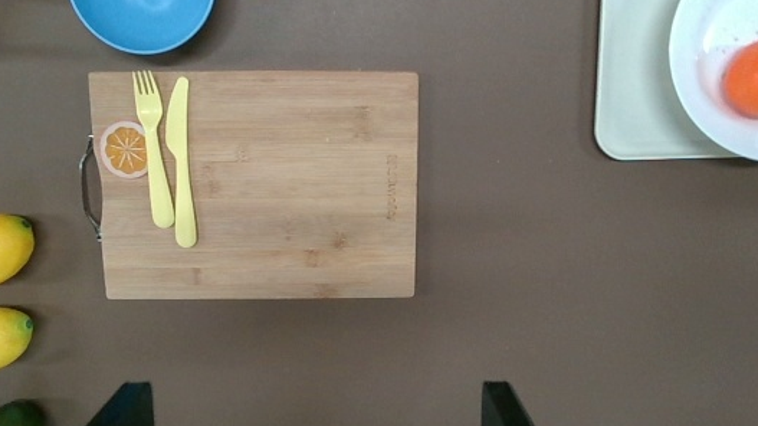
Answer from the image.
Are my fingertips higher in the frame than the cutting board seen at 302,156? No
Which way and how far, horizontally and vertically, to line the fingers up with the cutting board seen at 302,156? Left: 1.7 in, up: 2.1 in
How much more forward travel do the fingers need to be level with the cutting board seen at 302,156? 16.2 in
